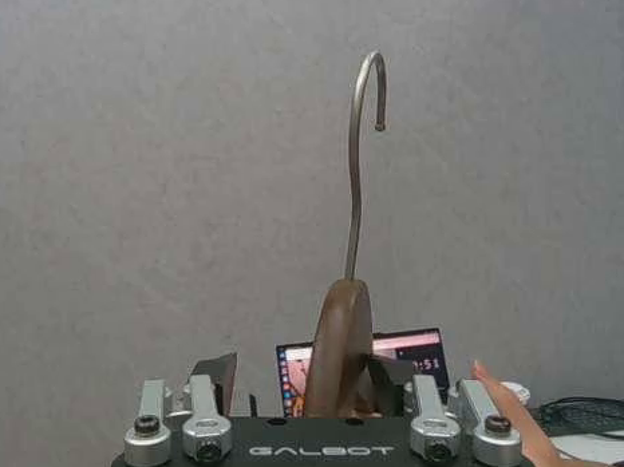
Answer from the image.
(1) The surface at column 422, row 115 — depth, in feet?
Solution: Approximately 4.1 ft.
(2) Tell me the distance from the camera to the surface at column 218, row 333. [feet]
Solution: Approximately 3.7 ft.
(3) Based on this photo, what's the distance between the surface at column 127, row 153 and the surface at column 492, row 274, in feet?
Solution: Approximately 2.9 ft.
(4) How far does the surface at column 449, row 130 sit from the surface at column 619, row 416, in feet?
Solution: Approximately 2.5 ft.
